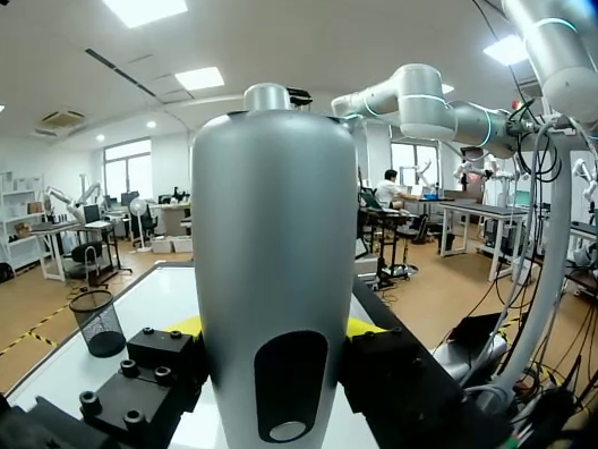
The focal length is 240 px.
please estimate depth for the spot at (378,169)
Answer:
About 5.269 metres.
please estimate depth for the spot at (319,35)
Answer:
About 1.998 metres.
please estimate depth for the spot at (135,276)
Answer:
About 2.523 metres.
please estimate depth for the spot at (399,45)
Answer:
About 2.048 metres.
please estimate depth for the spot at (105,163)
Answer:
About 4.654 metres.
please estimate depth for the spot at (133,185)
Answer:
About 4.881 metres.
